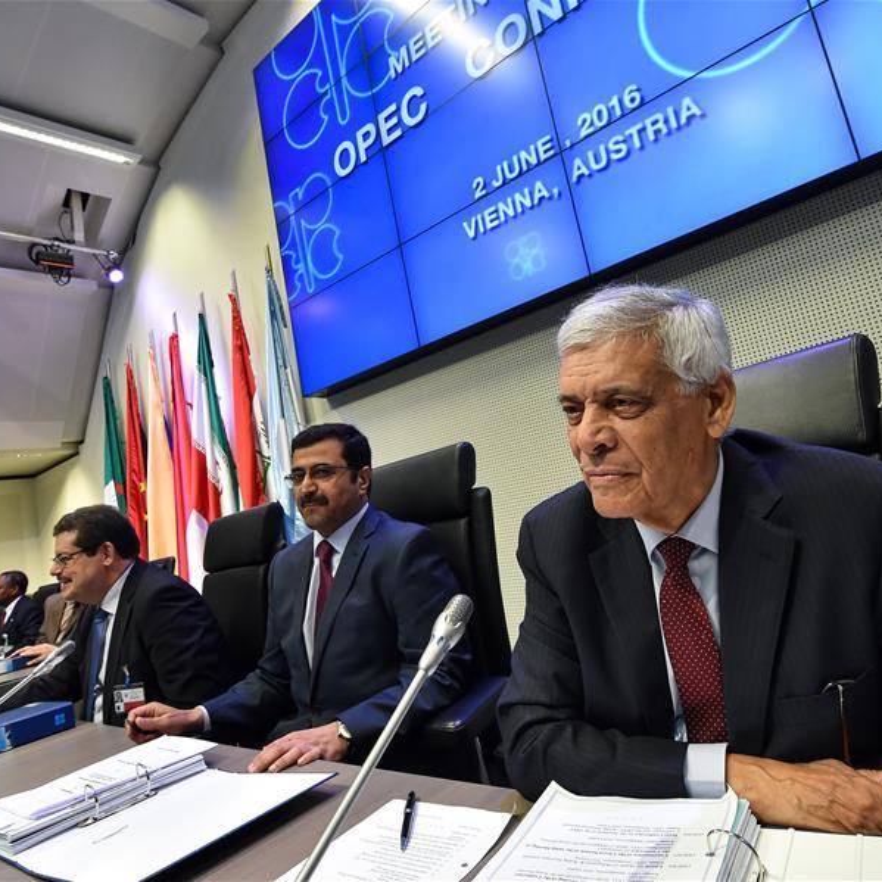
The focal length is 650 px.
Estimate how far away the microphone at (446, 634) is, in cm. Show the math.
Opposite edges: (466, 595), (427, 672)
Actual size parallel to the image plane ≈ 9.8 cm
Size in pixels = √((466 - 427)² + (672 - 595)²) = 86 px
Depth = focal length × actual size / size in pixels = 650 × 9.8 / 86 = 74.1 cm
